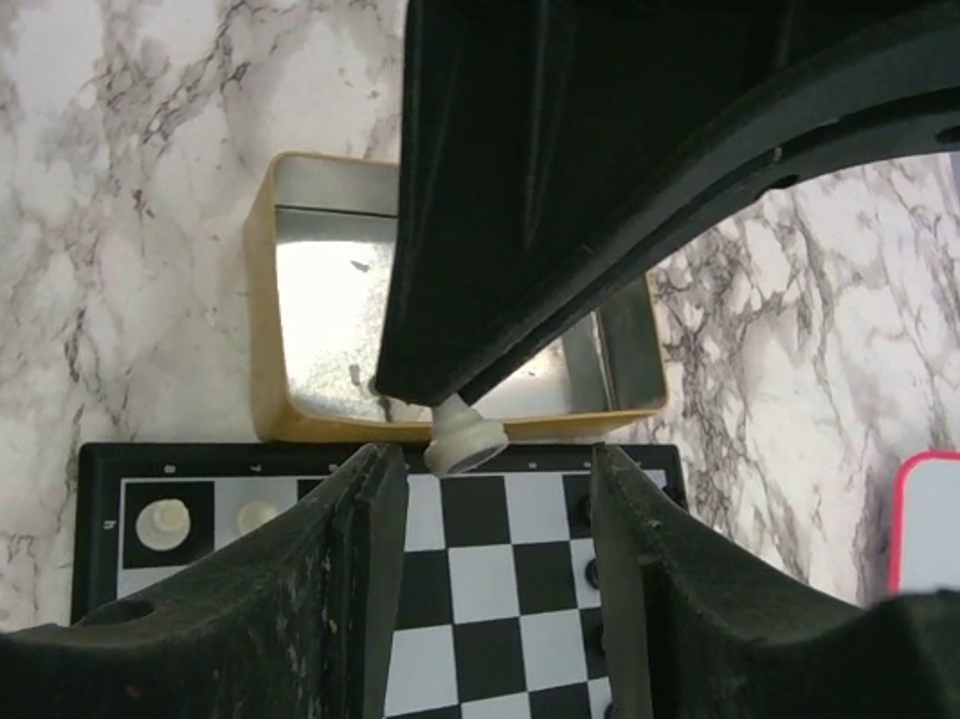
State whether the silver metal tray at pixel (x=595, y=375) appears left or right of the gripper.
right

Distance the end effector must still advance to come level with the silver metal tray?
18.6 cm

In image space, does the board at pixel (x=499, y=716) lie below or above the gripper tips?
below

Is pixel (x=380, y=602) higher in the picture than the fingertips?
no

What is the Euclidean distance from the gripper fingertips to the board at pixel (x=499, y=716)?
21.9 cm

